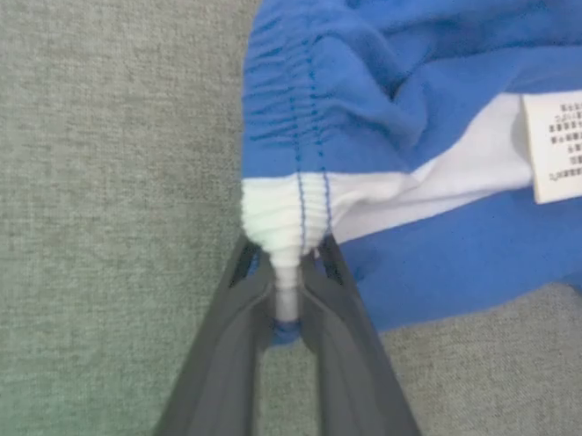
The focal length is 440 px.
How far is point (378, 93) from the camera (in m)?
0.079
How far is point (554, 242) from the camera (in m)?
0.113
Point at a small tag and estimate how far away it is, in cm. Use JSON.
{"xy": [571, 127], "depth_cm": 10.7}
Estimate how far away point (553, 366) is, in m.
0.144
